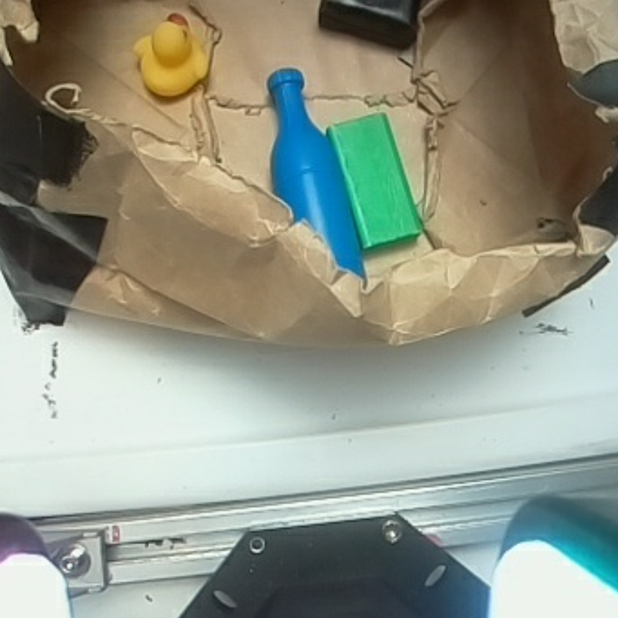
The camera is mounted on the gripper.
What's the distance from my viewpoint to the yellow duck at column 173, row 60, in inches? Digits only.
10.9
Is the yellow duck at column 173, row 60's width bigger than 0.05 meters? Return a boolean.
false
